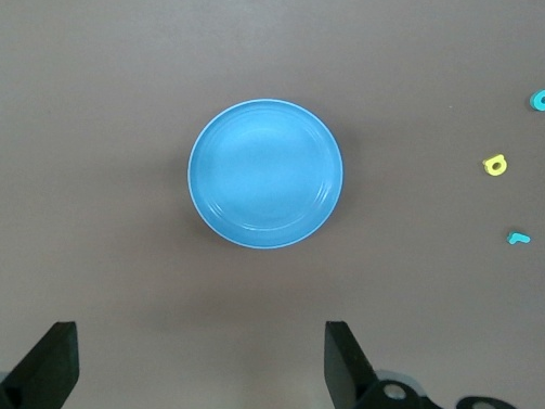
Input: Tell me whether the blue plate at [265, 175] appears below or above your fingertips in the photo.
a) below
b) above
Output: b) above
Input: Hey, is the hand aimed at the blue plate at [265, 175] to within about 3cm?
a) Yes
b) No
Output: b) No
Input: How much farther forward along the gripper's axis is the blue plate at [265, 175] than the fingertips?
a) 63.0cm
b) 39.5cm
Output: b) 39.5cm
